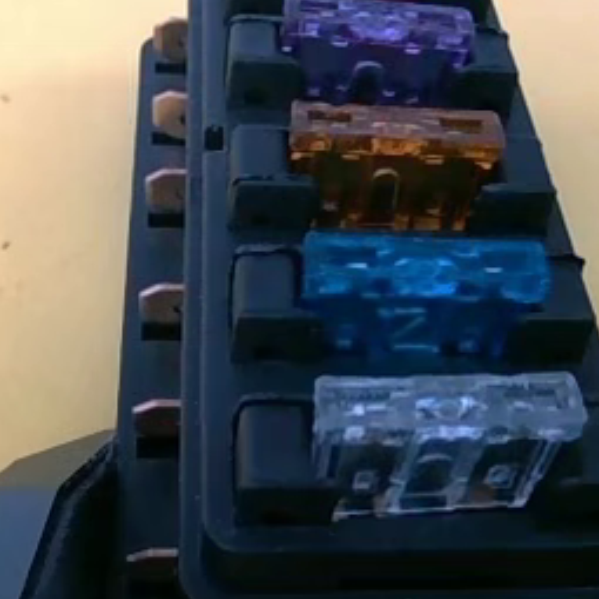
Ignore everything else; how wide is the blue fuse seen at (384, 292)?
0.4 inches.
I'd like the distance from the camera to the blue fuse seen at (384, 292).
A. 3.1 inches
B. 1.7 inches
A
Measure the blue fuse seen at (384, 292) for me, longest side.
A. 0.9 inches
B. 1.6 inches
A
